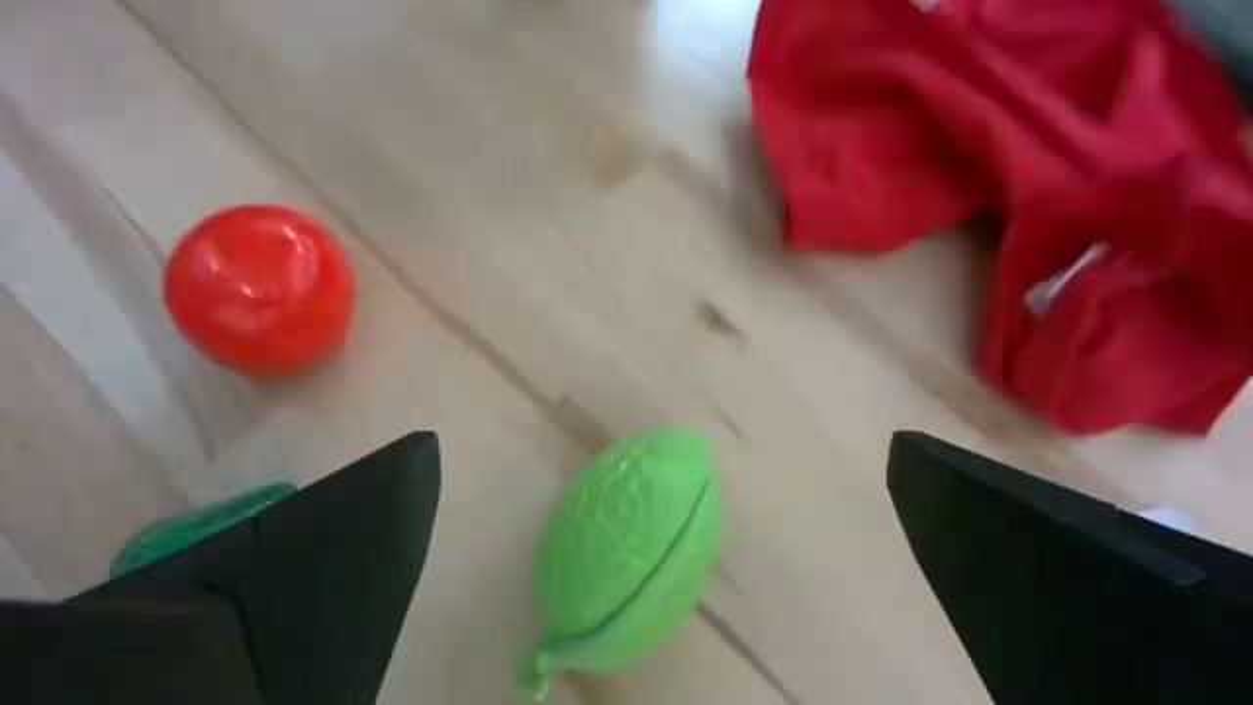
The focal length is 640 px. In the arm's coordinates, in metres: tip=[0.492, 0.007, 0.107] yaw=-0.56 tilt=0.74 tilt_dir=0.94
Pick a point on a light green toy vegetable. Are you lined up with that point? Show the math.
Light green toy vegetable: at (627, 543)
Where the gripper would land if lowered vertically: (648, 512)
Offset right in the image: about -0.006 m
Offset up in the image: about -0.008 m
Image right, in the arm's axes = (cos(yaw), sin(yaw)) = (cos(-0.56), sin(-0.56)) = (0.847, -0.531)
Image up, in the arm's axes = (-sin(yaw), cos(yaw)) = (0.531, 0.847)
Move = offset right * image right + offset up * image up = -0.006 * (0.847, -0.531) + (-0.008) * (0.531, 0.847) = (-0.009, -0.004) m
New position = tip + move = (0.492, 0.007) + (-0.009, -0.004) = (0.483, 0.003) m
Distance to move = sqrt((-0.009)^2 + (-0.004)^2) = 0.010 m
Lined up (within 0.02 m)? 0.010 < 0.02, so yes
